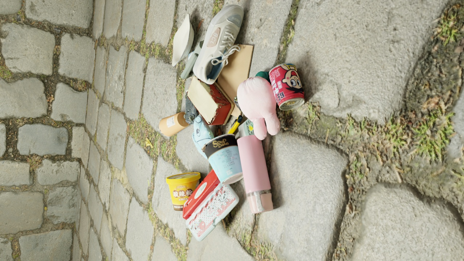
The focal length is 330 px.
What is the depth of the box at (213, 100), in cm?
103.5
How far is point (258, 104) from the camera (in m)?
0.813
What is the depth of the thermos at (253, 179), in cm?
85.8
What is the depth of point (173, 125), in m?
1.227
